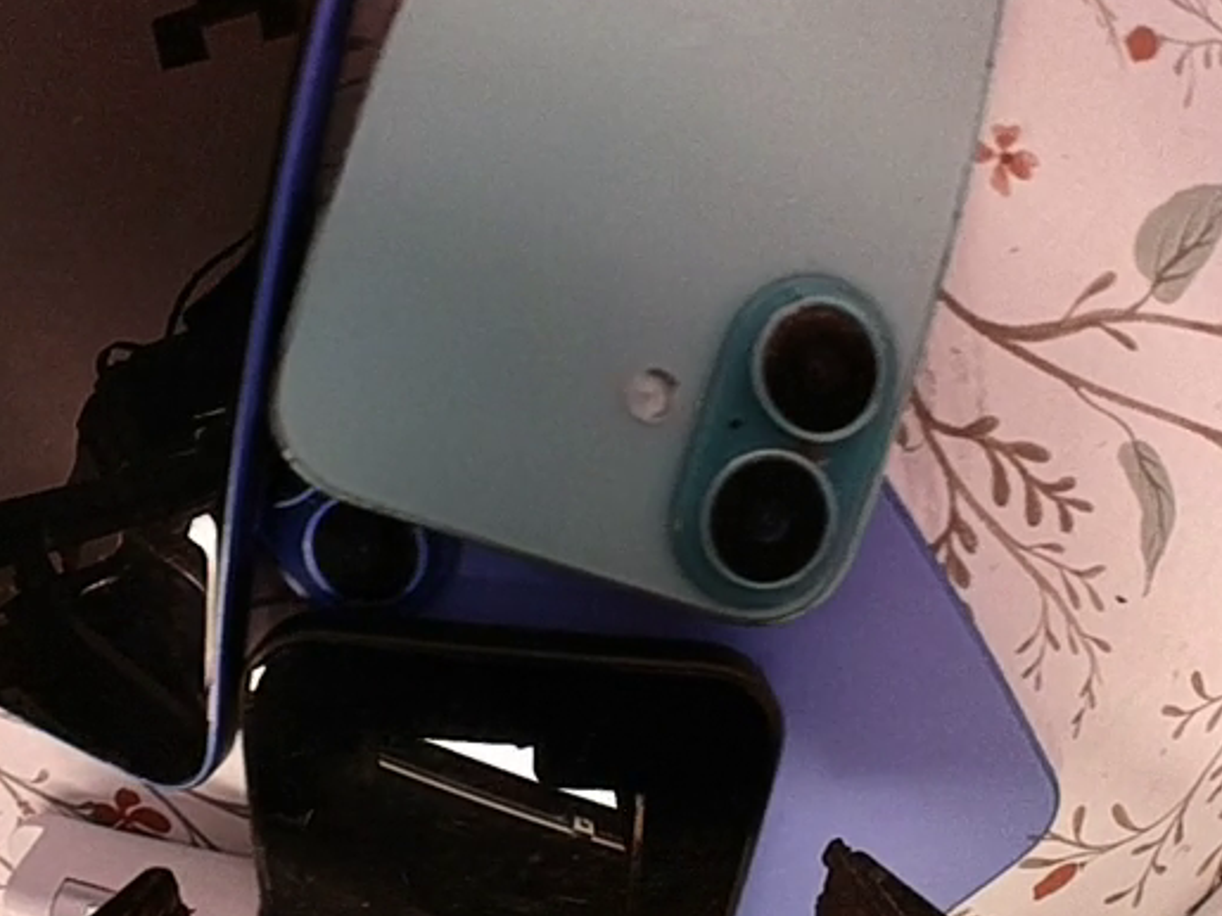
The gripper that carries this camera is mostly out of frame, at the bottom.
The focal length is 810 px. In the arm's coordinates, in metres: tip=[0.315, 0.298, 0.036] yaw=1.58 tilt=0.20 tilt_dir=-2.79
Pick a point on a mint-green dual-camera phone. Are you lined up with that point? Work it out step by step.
Mint-green dual-camera phone: pixel (637, 226)
Where the gripper would land: (511, 851)
Offset right in the picture ~ 0.016 m
Offset up in the picture ~ 0.082 m
Picture right, in the arm's axes = (cos(yaw), sin(yaw)) = (cos(1.58), sin(1.58)) = (-0.009, 1.000)
Picture up, in the arm's axes = (-sin(yaw), cos(yaw)) = (-1.000, -0.009)
Move = offset right * picture right + offset up * picture up = 0.016 * (-0.009, 1.000) + 0.082 * (-1.000, -0.009) = (-0.082, 0.015) m
Goal = tip + move = (0.315, 0.298) + (-0.082, 0.015) = (0.233, 0.313) m
Distance to move = sqrt((-0.082)**2 + 0.015**2) = 0.083 m
Lined up (within 0.02 m)? 0.083 >= 0.02, so no
